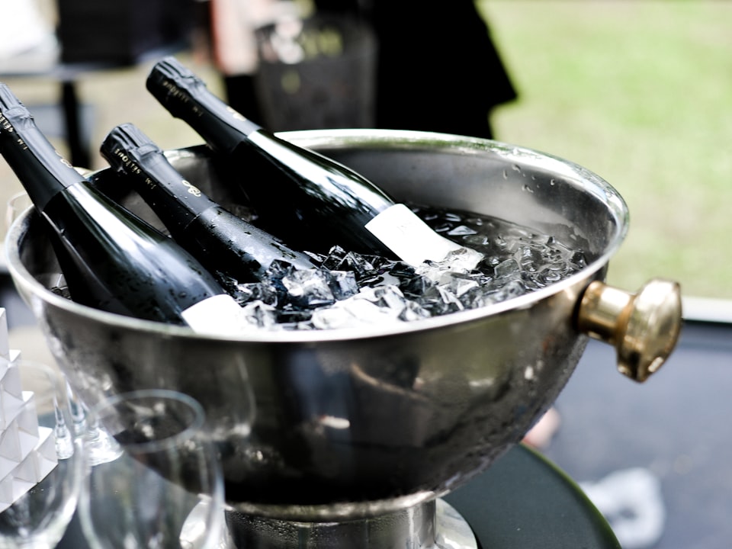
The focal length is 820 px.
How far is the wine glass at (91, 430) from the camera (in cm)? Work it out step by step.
Opposite edges: (15, 193), (107, 462)
True size ~ 36.0 cm
Size in the image = sqrt((107 - 15)**2 + (462 - 193)**2) = 284 px
Depth = focal length * true size / size in the image = 820 * 36.0 / 284 = 103.9 cm
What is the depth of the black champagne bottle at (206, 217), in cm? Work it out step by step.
Opposite edges: (112, 130), (299, 269)
True size ~ 28.1 cm
Size in the image = sqrt((299 - 112)**2 + (269 - 130)**2) = 233 px
Depth = focal length * true size / size in the image = 820 * 28.1 / 233 = 98.9 cm
